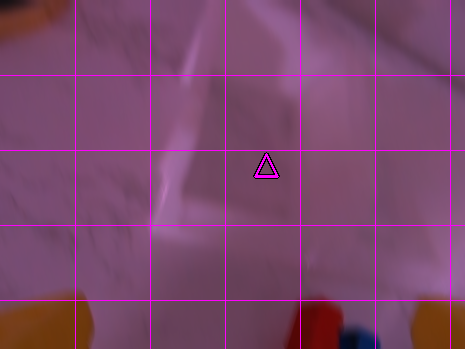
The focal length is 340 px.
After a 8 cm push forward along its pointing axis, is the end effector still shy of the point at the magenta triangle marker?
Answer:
yes
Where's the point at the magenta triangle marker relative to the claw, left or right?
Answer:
right
